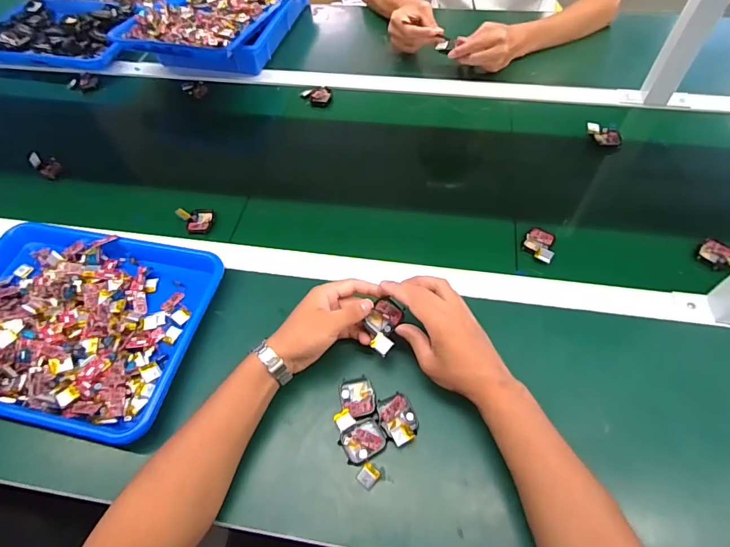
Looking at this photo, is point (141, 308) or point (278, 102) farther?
point (278, 102)

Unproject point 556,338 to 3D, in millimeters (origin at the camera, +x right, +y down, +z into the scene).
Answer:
(230, 78, 518)

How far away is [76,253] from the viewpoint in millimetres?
566

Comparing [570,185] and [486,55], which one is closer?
[486,55]

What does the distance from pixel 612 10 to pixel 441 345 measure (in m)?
0.841

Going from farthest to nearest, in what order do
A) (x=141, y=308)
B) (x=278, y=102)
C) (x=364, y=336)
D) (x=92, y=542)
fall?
(x=278, y=102) → (x=141, y=308) → (x=364, y=336) → (x=92, y=542)

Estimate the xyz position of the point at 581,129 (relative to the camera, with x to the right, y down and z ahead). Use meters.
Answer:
(0.358, -0.237, 0.713)

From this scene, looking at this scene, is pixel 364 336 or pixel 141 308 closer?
pixel 364 336

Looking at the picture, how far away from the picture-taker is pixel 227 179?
1191 millimetres

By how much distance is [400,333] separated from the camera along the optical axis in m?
0.477

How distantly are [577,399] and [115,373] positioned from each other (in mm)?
509

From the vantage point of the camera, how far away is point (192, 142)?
1.163 metres

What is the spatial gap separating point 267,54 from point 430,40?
0.312 meters

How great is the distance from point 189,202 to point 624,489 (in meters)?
0.675

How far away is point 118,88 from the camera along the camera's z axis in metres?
0.883

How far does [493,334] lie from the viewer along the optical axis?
0.521 meters

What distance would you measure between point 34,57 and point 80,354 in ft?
2.328

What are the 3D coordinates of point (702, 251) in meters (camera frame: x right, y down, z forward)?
(0.448, -0.029, 0.573)

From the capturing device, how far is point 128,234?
0.597 metres

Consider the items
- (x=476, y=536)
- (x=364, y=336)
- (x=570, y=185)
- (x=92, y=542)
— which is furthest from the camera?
(x=570, y=185)

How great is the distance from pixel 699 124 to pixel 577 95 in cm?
20.4

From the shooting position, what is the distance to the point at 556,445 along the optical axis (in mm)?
396

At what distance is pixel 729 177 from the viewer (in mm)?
731
